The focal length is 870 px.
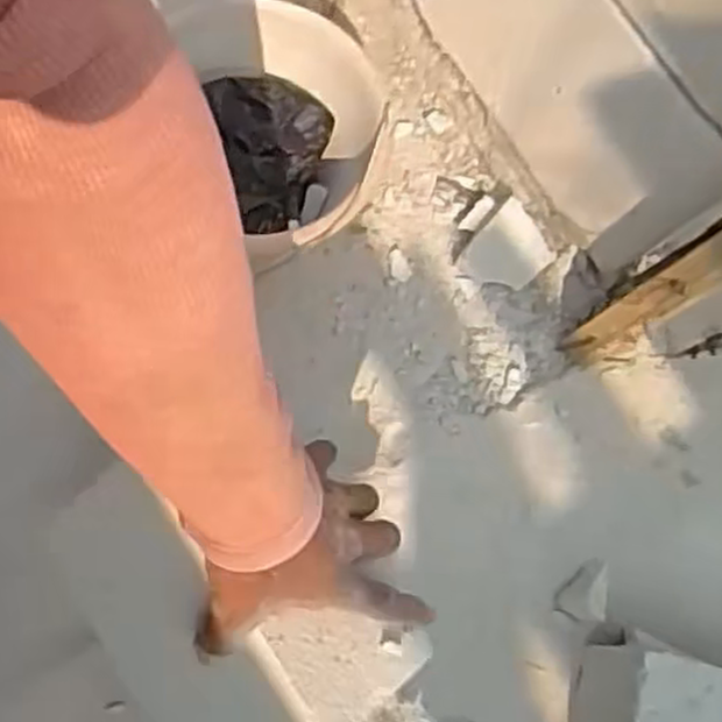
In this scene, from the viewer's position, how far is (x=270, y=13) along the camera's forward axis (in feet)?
2.537

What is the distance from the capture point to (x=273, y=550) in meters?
0.422

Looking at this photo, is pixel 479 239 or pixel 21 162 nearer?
pixel 21 162

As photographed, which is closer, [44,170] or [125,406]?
[44,170]

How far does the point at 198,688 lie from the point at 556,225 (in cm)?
54.8

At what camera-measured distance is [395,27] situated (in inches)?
37.47

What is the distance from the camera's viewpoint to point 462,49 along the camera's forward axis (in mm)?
907

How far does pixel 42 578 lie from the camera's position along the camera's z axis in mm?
739

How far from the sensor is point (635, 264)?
2.920 feet

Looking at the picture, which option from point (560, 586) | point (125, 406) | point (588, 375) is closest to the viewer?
point (125, 406)

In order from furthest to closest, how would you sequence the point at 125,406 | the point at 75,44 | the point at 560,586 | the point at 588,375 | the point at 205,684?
1. the point at 588,375
2. the point at 560,586
3. the point at 205,684
4. the point at 125,406
5. the point at 75,44

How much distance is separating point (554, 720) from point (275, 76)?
61.9 centimetres

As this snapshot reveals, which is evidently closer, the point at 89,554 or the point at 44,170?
the point at 44,170

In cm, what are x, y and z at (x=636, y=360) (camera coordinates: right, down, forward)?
(24.4, 0.2, 89.7)

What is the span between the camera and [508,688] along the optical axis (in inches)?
30.83

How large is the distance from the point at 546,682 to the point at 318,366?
0.342 metres

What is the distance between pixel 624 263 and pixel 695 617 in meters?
0.321

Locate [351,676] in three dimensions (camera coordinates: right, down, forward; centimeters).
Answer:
(-0.8, 17.7, 49.3)

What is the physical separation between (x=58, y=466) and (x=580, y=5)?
1.913ft

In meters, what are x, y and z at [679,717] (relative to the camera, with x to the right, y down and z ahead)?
(0.232, 0.273, 0.724)

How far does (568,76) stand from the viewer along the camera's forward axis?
2.646 feet

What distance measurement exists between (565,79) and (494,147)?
126 millimetres

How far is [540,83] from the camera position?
83.8 cm
